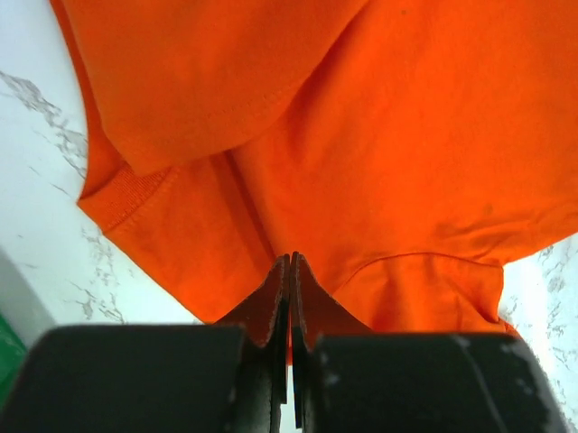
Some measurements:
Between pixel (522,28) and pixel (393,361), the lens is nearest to pixel (393,361).
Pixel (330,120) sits 18.7cm from the camera.
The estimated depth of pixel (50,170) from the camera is 18.1cm.
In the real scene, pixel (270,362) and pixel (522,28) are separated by 22.1cm, point to point.
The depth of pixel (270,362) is 4.5cm.
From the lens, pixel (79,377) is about 3.1cm away.
